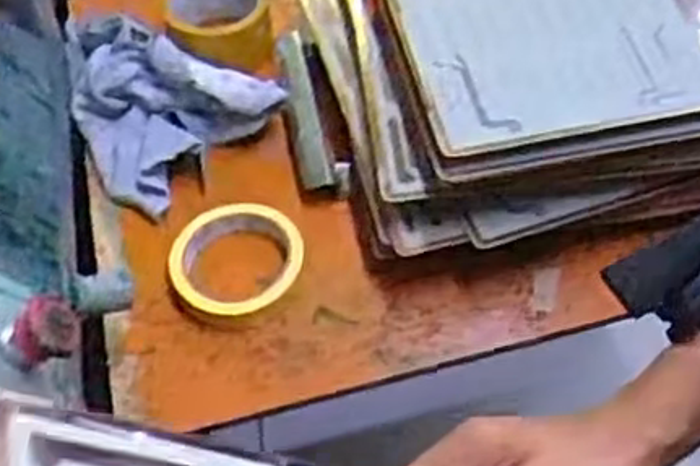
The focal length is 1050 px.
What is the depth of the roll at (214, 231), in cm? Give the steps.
Edge pixels: (167, 261), (304, 261)
True size ≈ 10.2 cm
Size in the image = 304 - 167 = 137 px
Depth = focal length · true size / size in the image = 1050 · 10.2 / 137 = 78.2 cm
